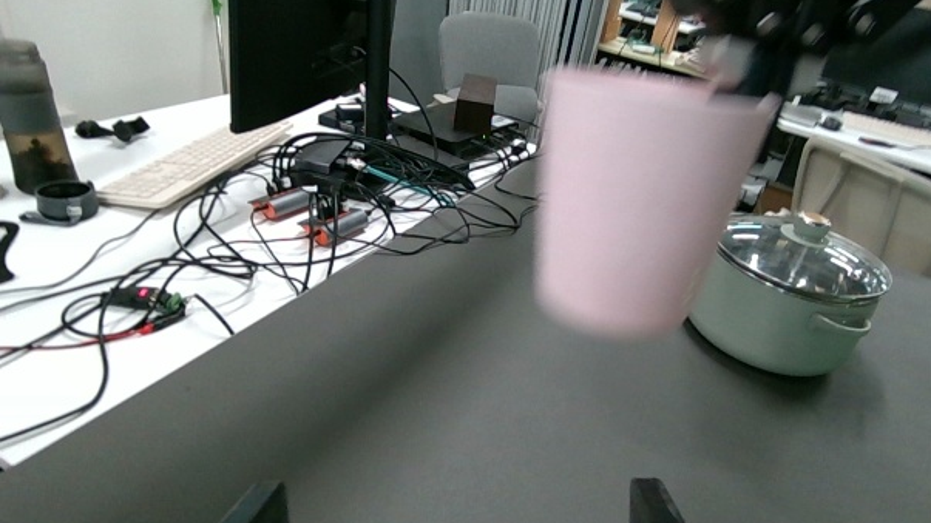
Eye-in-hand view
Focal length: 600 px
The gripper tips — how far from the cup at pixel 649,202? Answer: around 19.7 cm
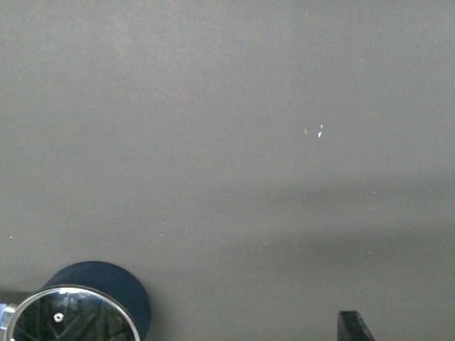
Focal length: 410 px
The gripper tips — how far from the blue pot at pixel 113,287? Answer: around 41.0 cm
